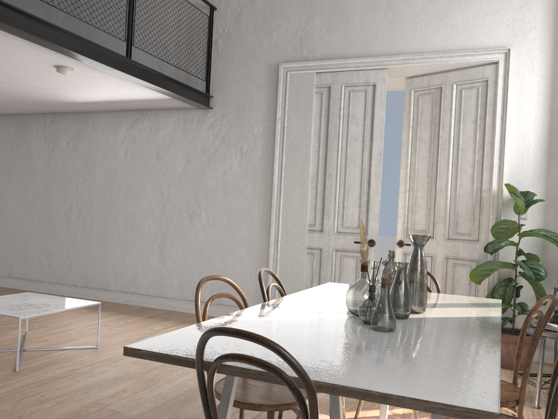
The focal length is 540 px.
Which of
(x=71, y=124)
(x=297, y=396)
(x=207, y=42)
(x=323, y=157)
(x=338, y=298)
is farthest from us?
(x=71, y=124)

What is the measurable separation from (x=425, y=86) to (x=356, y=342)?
445 centimetres

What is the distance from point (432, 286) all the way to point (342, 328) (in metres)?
3.72

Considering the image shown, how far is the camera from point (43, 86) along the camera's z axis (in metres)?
5.71

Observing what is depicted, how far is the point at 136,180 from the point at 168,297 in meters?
1.53

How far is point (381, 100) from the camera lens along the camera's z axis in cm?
567

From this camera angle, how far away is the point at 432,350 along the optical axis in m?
1.87

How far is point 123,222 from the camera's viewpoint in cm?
687

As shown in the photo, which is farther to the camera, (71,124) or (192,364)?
(71,124)

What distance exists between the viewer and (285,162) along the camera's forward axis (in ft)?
19.8

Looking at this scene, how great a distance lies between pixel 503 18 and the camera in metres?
5.22

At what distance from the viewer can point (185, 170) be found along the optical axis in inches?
257

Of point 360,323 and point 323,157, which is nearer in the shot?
point 360,323

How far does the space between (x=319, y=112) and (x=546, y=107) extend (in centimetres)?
224

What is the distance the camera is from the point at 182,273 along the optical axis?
651 cm

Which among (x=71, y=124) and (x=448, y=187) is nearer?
(x=448, y=187)

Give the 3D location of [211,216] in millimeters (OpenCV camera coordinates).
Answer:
(-799, 80, 6376)

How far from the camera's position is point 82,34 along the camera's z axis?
7.23 meters

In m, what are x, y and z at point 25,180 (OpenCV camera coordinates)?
(-3.57, -0.41, 7.54)

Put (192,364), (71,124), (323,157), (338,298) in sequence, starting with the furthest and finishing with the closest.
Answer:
(71,124) → (323,157) → (338,298) → (192,364)

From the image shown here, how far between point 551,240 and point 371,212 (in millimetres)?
1737

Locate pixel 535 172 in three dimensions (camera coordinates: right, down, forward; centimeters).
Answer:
(240, -35, 506)

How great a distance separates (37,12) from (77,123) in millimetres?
1770
